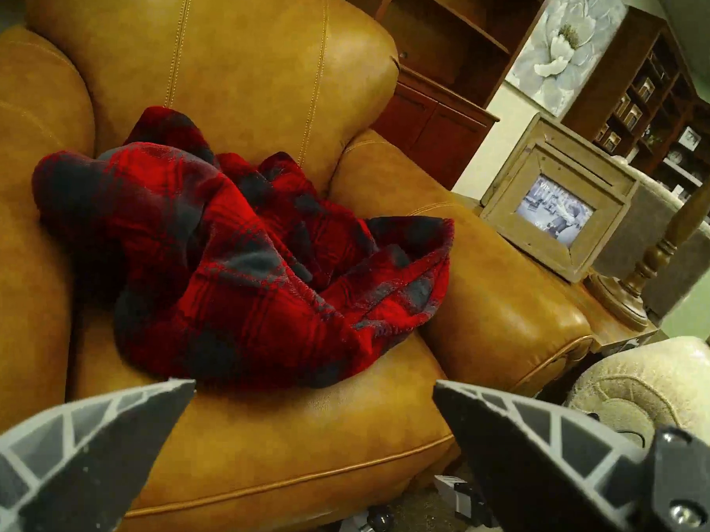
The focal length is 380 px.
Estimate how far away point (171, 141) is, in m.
0.516
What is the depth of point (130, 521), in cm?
30.4
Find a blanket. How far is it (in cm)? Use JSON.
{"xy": [258, 283], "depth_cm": 32.9}
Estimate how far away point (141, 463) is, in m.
0.087
